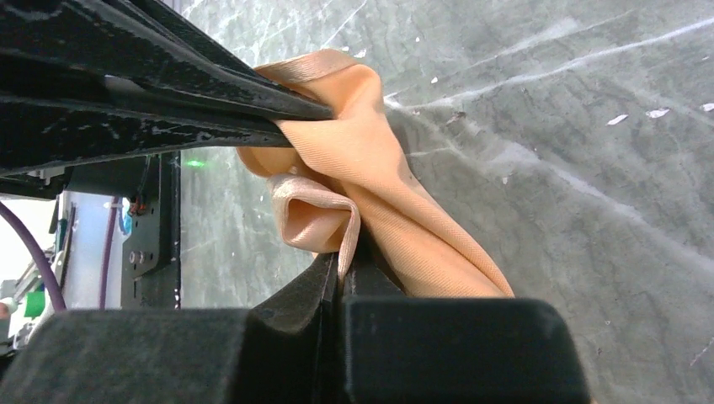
<question>Are my finger tips less than 60 mm off from the cloth at (343, 181)?</question>
<answer>yep</answer>
